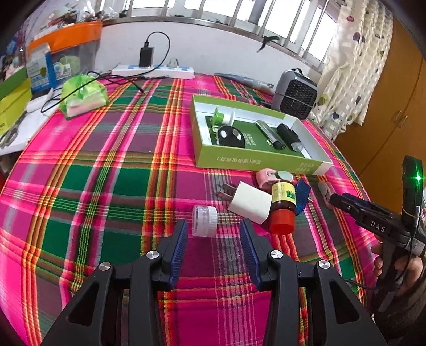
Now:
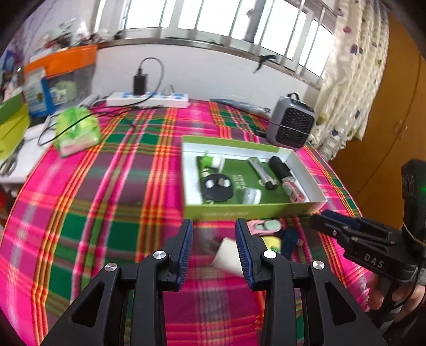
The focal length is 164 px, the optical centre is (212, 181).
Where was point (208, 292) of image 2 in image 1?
[225, 239]
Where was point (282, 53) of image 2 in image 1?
[285, 36]
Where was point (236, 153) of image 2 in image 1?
[244, 116]
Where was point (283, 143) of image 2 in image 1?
[287, 113]
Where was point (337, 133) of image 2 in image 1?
[338, 116]
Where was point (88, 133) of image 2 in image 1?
[96, 94]
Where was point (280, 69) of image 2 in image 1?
[283, 50]
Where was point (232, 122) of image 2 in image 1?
[237, 93]
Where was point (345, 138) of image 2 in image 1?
[345, 121]
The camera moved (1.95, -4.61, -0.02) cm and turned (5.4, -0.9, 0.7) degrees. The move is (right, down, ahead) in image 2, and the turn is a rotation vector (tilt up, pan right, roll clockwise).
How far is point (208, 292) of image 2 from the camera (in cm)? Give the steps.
In image 1: (225, 239)
Lens distortion: too large to triangulate
Depth ~ 14.0 cm
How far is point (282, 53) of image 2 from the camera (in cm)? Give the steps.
In image 1: (285, 36)
Lens distortion: too large to triangulate
Depth ~ 56.0 cm
